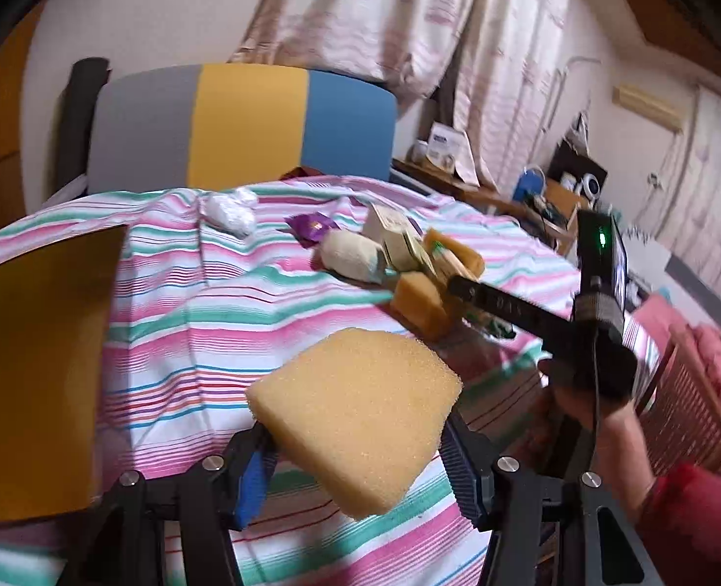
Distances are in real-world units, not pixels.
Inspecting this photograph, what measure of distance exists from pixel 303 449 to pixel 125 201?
0.53 meters

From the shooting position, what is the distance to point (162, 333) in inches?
7.48

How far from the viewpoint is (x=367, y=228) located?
15.74 inches

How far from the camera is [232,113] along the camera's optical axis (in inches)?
30.94

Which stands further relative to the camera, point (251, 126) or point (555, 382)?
point (251, 126)

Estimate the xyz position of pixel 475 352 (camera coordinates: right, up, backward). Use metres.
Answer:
(0.109, -0.055, -0.267)

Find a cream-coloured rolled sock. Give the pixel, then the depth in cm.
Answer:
[354, 256], 30.6 cm

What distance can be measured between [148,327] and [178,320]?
0.104ft

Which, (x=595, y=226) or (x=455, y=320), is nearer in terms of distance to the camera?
(x=595, y=226)

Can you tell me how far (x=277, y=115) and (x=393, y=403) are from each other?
3.387ft

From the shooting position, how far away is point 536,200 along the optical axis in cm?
170.3

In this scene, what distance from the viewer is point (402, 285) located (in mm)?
280

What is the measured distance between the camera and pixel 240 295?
236 mm

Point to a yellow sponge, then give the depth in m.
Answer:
(356, 418), 0.091 m

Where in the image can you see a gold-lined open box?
[43, 374]

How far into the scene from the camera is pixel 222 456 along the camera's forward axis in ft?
0.24

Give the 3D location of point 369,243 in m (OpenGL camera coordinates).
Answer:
(0.009, 0.052, -0.318)

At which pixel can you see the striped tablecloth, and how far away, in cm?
[175,320], 19.9 cm

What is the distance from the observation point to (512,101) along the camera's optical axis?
1.26 metres

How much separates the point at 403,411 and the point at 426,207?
0.82 meters

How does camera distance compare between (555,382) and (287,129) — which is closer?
(555,382)
